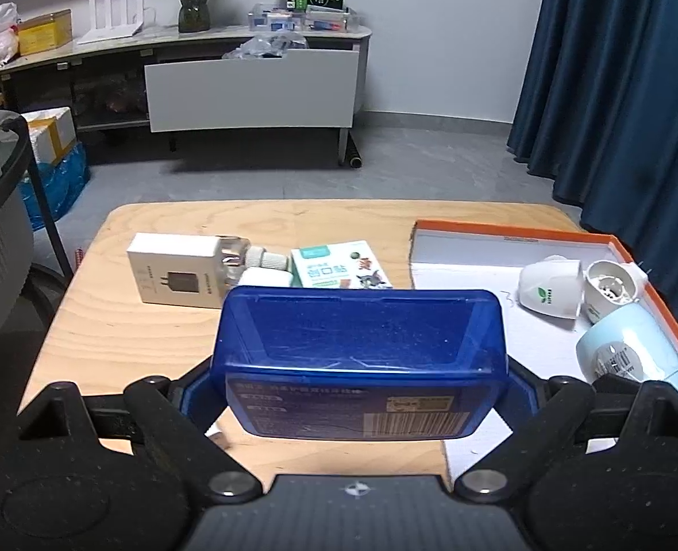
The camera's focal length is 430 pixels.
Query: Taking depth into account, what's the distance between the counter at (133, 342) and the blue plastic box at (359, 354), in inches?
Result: roughly 10.3in
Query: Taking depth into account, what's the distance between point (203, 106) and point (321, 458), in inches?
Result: roughly 42.0in
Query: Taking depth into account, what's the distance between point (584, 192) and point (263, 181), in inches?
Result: roughly 41.6in
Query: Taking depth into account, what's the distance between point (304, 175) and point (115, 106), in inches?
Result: roughly 26.9in
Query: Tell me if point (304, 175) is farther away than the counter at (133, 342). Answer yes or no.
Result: yes
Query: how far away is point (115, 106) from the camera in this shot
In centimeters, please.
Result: roughly 118.7cm
